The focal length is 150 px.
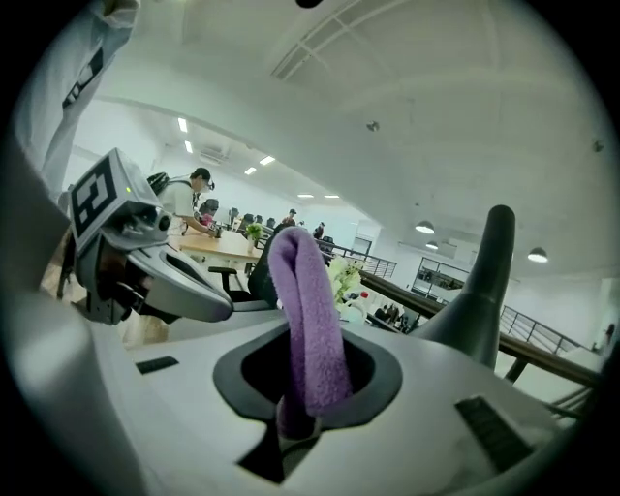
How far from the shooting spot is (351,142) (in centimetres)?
245.3

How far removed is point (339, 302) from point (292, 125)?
2701 mm

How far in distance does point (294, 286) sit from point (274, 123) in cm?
274.1

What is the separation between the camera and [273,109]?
1.77 m

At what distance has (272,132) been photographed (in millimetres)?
1998

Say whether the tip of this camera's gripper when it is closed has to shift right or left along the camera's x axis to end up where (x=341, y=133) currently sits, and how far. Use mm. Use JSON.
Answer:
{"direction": "right", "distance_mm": 570}

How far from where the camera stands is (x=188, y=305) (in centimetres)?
9.0

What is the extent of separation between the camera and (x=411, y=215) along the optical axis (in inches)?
171.56

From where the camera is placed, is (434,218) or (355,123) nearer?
(355,123)

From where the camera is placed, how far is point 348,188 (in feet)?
10.88

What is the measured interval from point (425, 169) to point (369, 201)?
1630mm

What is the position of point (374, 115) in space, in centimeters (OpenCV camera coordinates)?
(108.3, -220.2, 189.9)

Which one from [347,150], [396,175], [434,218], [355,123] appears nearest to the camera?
[355,123]

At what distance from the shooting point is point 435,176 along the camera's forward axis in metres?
2.52

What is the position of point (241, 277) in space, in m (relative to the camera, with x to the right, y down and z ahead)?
(-1.163, 0.552, 2.299)

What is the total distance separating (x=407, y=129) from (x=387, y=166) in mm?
1025

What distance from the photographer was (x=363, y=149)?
8.481ft

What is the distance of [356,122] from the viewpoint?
2127mm

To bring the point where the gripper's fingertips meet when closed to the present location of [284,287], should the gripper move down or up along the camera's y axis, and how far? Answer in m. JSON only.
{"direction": "up", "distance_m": 0.025}

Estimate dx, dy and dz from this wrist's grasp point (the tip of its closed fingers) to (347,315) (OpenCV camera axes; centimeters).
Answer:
(13.3, 19.1, 36.3)

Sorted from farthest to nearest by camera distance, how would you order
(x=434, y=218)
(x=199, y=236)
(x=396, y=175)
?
(x=434, y=218), (x=396, y=175), (x=199, y=236)

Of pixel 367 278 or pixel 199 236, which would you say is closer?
pixel 367 278

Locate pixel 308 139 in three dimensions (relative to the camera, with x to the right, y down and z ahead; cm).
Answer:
(-4.2, -186.0, 227.5)

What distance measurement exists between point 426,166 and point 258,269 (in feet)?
12.02

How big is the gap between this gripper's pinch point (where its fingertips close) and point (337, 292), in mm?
409

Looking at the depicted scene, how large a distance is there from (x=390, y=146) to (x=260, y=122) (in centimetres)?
243.3

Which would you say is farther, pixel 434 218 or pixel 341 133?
pixel 434 218
